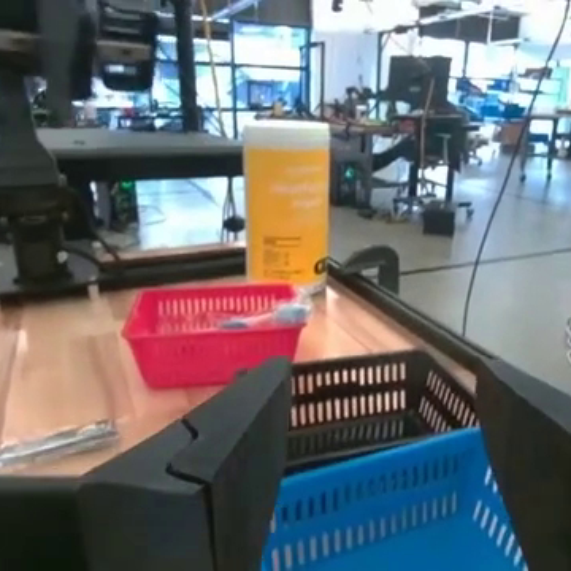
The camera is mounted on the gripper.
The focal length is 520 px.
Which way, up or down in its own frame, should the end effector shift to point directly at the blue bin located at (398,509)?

down

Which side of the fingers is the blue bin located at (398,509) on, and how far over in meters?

right by 0.018

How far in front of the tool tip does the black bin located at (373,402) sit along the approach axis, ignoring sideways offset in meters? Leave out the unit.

0.261

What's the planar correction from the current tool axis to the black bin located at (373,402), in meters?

right by 0.010; down by 0.174

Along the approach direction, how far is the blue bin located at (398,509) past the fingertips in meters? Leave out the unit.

0.131

